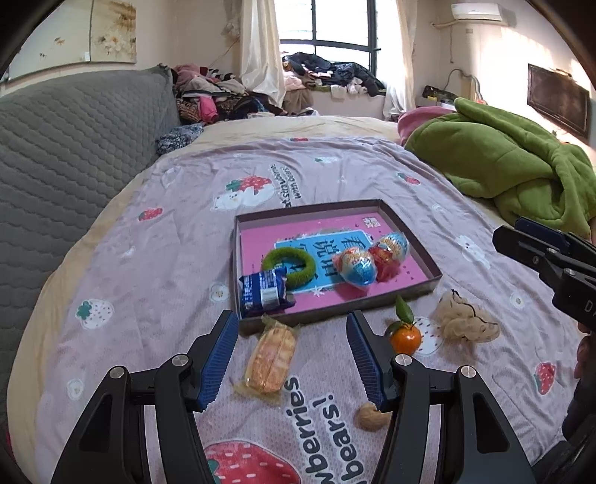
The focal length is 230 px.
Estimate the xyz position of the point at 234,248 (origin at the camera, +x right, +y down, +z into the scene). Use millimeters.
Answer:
(-96, -11, 358)

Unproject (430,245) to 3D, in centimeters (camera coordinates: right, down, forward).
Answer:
(26.2, -1.9, 39.0)

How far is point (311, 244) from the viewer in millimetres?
398

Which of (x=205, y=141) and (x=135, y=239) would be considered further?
(x=205, y=141)

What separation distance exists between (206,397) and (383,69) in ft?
12.200

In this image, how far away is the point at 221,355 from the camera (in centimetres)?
9.2

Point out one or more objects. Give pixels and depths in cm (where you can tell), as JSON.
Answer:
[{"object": "shallow pink-lined box", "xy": [428, 266], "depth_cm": 33.0}, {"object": "walnut", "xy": [372, 417], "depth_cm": 16.9}, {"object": "green blanket", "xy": [503, 167]}, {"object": "grey quilted headboard", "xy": [67, 156]}, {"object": "wrapped orange biscuit", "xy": [272, 359], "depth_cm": 22.7}, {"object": "leaf", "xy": [404, 309], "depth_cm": 25.5}]

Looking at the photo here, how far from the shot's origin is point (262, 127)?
116.7 cm

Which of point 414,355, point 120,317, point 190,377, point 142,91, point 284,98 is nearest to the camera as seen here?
point 190,377

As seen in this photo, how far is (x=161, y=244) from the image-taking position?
1.318 ft

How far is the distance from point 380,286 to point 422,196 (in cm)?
34.5

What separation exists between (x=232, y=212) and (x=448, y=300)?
430mm

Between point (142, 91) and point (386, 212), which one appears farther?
point (142, 91)

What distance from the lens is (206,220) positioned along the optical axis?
0.454m

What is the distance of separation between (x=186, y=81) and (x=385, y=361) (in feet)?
6.757

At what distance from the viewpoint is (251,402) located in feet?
0.681

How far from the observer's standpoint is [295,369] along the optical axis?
0.240 meters

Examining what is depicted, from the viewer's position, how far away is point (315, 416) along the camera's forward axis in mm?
198
